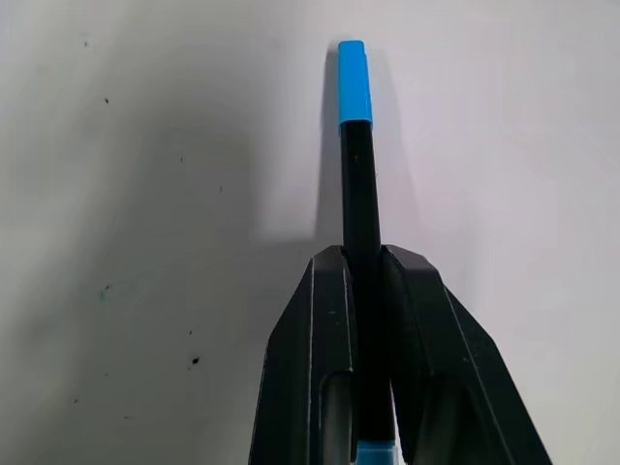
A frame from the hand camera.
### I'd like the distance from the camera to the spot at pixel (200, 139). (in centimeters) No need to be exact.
about 13 centimeters

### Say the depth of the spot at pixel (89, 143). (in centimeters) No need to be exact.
about 12 centimeters

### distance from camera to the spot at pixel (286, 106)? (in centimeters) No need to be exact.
about 13 centimeters

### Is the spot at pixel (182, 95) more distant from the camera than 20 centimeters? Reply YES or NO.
NO

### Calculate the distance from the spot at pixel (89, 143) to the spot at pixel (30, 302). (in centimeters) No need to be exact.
about 5 centimeters

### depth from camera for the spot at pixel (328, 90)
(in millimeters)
about 131 millimeters

